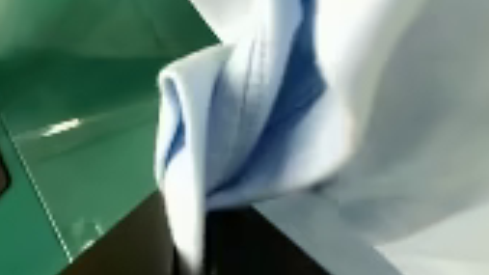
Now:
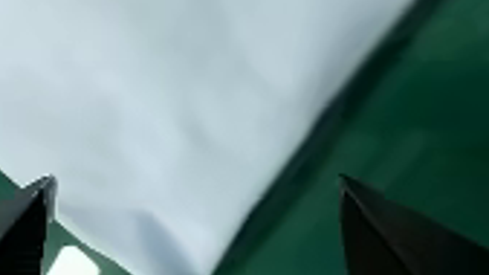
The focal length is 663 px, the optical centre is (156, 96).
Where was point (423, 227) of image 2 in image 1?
on the gripper
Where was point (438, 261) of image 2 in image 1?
on the gripper
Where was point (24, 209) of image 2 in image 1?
on the gripper
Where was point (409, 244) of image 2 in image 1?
on the gripper
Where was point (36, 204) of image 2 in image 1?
on the gripper
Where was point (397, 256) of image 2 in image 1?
on the gripper
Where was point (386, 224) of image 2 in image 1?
on the gripper
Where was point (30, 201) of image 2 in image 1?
on the gripper
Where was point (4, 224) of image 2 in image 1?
on the gripper
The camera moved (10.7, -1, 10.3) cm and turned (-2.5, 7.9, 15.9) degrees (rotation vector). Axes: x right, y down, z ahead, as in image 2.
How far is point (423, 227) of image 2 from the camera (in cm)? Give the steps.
Match in image 1: it moves with the camera, so can't triangulate
Depth ≈ 13.1 cm
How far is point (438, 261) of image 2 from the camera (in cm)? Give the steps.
Match in image 1: it moves with the camera, so can't triangulate
Depth ≈ 11.6 cm
